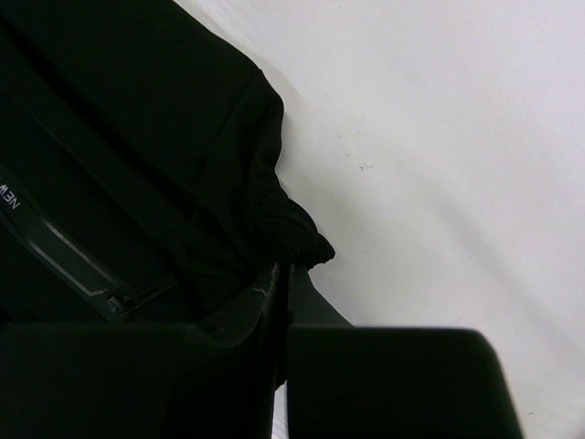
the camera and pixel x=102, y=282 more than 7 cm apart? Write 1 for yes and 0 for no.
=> 1
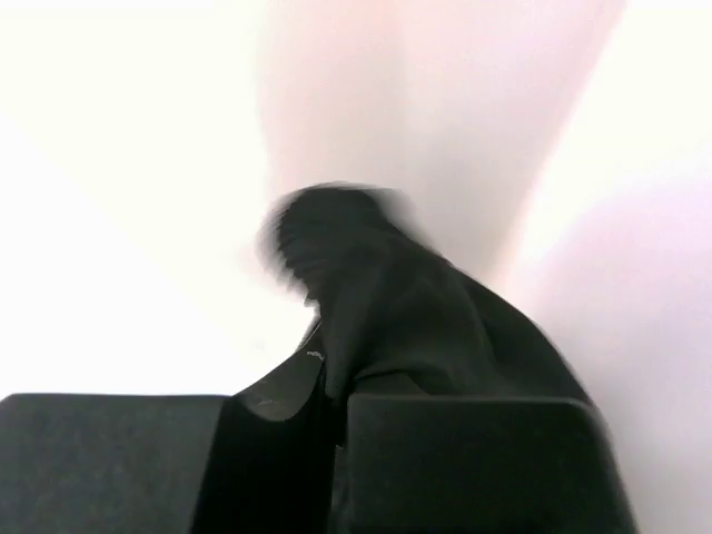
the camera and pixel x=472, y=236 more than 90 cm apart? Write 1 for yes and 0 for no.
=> 0
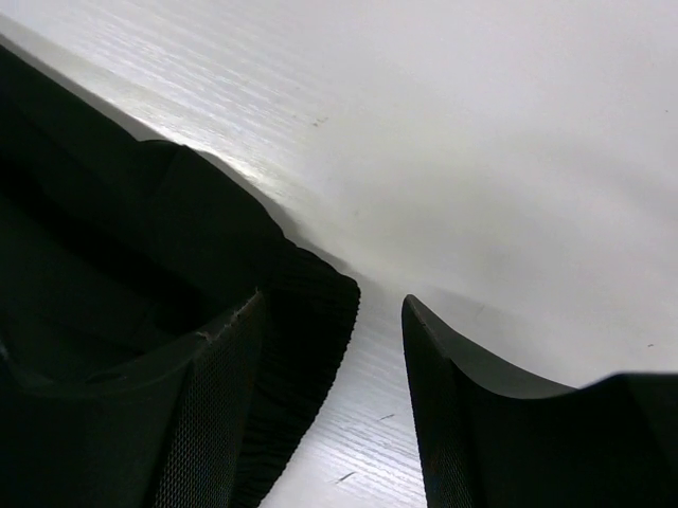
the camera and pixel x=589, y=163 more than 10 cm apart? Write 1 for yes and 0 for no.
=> 1
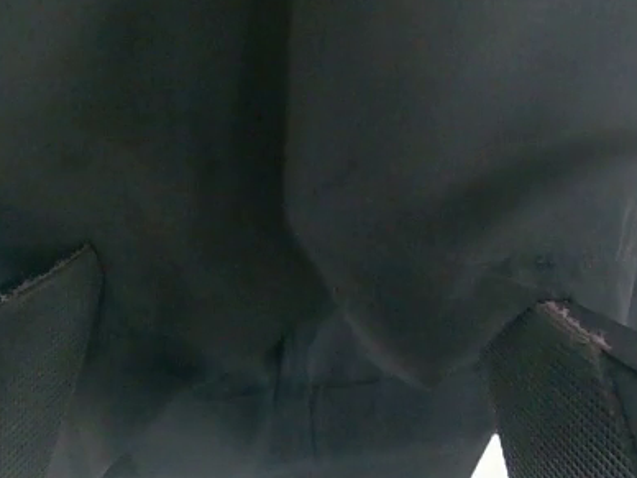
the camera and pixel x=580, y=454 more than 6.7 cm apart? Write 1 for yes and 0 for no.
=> 1
